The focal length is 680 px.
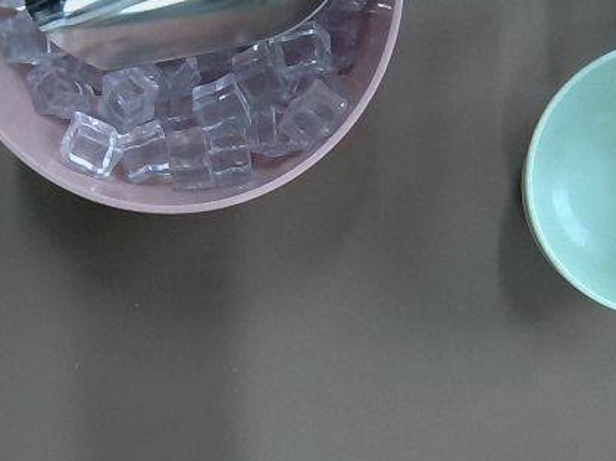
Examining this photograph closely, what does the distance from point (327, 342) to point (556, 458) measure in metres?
0.143

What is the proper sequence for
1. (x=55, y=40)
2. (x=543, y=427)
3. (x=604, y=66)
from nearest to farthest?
(x=55, y=40) → (x=604, y=66) → (x=543, y=427)

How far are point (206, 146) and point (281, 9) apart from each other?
0.075m

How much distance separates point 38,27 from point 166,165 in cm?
8.3

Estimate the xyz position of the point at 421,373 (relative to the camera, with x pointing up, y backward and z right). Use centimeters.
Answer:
(-8.0, -37.9, 6.3)

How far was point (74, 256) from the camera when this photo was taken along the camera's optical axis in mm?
383

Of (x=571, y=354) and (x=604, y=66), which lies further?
(x=571, y=354)

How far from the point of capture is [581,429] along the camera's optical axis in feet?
1.235

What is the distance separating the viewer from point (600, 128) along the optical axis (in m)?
0.371

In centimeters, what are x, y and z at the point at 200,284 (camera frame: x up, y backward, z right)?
(-3.0, -38.2, -6.1)

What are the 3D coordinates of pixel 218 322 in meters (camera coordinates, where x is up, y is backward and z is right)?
(-0.052, -0.381, -0.051)

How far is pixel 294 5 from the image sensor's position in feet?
0.970

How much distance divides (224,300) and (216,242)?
0.107 ft

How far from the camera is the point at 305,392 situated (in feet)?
1.241

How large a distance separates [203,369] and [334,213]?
0.115 metres

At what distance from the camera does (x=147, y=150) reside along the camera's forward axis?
1.088 ft

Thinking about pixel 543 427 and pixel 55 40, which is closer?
pixel 55 40

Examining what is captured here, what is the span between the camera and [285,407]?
1.240ft

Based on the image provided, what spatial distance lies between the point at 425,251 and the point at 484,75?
0.104 metres

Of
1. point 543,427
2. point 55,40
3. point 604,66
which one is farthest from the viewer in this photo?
point 543,427

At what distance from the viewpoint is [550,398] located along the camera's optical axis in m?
0.377

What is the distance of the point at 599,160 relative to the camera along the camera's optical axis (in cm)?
37.5
